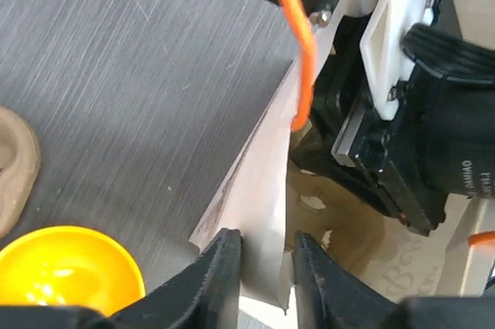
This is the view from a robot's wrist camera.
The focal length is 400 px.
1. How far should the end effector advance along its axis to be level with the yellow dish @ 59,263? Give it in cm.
7.4 cm
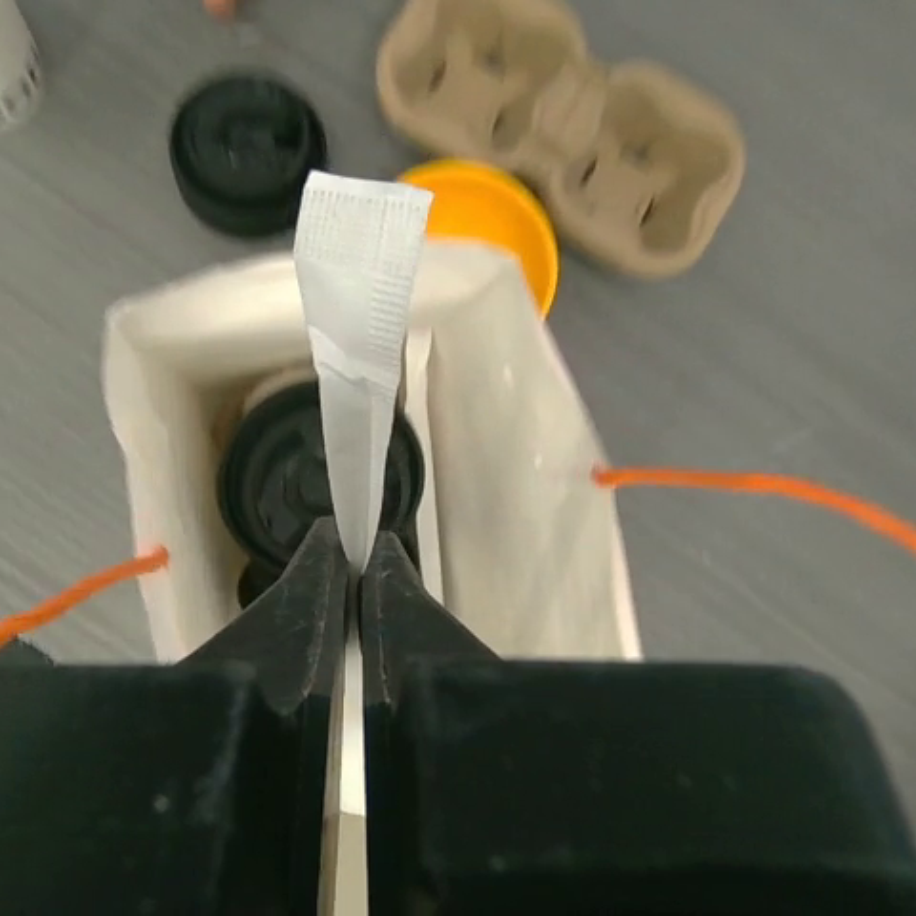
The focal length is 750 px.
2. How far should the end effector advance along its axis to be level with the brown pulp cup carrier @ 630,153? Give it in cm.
35.6 cm
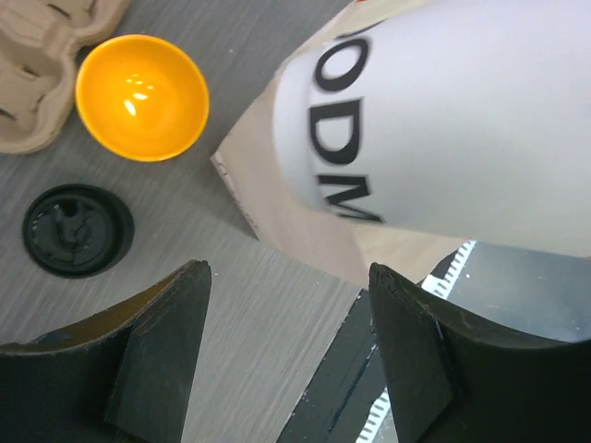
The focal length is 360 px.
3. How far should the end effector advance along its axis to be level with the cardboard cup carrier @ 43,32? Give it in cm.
23.2 cm
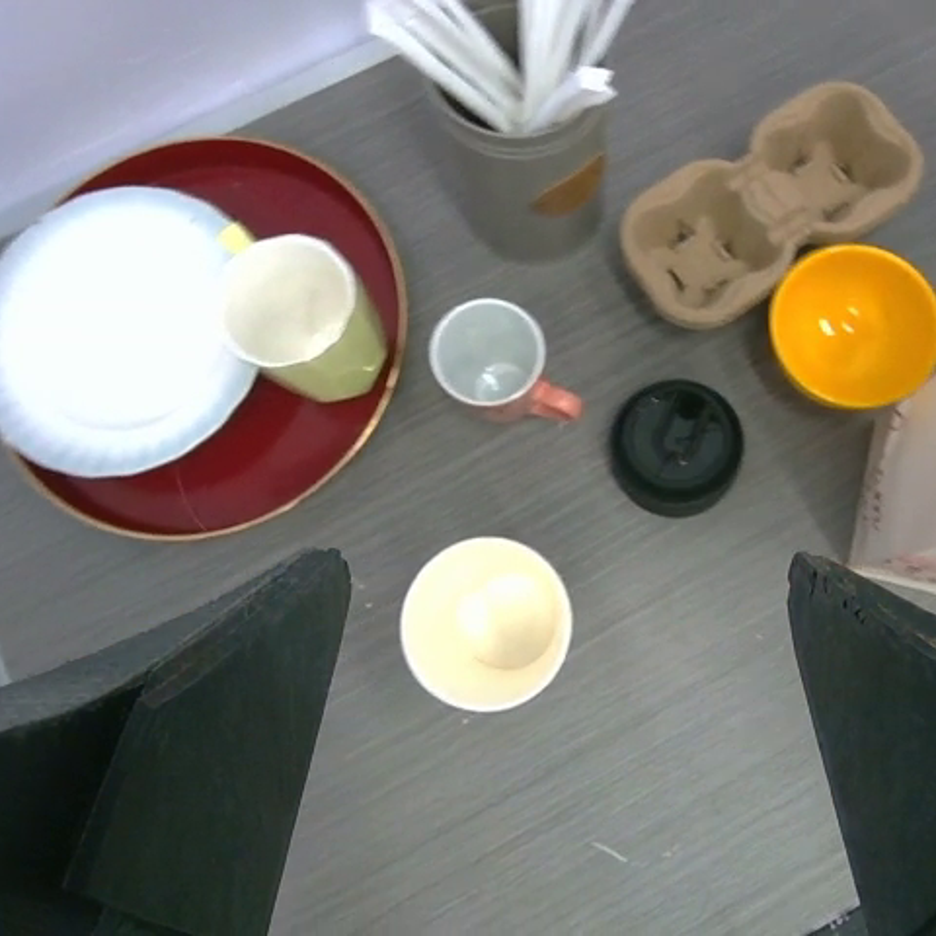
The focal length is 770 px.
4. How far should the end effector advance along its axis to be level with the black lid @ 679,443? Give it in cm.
25.3 cm
